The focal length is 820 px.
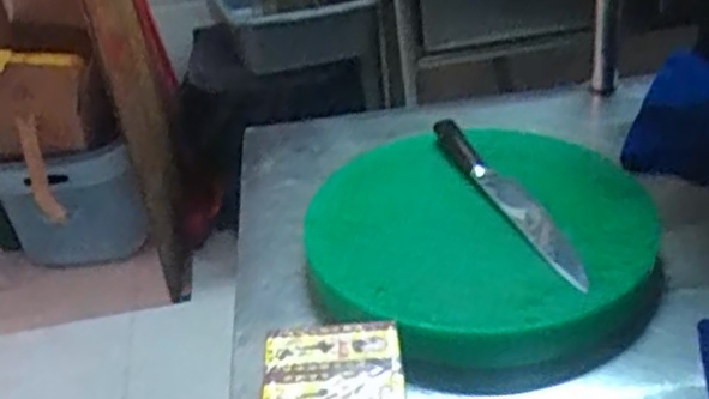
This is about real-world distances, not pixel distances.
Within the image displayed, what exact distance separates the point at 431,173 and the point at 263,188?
0.23 metres

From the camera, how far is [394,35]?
6.128 ft

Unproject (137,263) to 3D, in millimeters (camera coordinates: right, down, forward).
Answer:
(-542, 159, 2050)

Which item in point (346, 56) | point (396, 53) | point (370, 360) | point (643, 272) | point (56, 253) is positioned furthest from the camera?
point (56, 253)

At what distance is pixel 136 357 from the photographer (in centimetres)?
194.4

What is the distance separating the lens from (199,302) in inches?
81.42

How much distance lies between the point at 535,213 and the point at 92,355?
1414 mm

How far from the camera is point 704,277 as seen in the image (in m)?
0.87

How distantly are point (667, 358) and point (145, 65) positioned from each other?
154.1 centimetres

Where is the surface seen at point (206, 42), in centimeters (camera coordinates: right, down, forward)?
(-34.8, -37.1, 194.4)

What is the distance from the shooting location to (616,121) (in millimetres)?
1200

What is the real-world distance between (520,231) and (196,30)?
1.31 m

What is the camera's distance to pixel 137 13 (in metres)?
1.99

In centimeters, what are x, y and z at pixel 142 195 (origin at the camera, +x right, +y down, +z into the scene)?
(-50.4, -0.8, 195.0)

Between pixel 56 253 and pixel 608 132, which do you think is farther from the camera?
pixel 56 253

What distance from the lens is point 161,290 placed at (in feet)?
6.75

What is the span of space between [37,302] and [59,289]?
0.268ft

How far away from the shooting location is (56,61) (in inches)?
76.92

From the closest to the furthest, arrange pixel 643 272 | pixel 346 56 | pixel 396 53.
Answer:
1. pixel 643 272
2. pixel 346 56
3. pixel 396 53

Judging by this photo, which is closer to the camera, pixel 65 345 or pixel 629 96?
pixel 629 96

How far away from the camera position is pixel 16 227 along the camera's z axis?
2.16 meters

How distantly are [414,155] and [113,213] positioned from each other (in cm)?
117.3
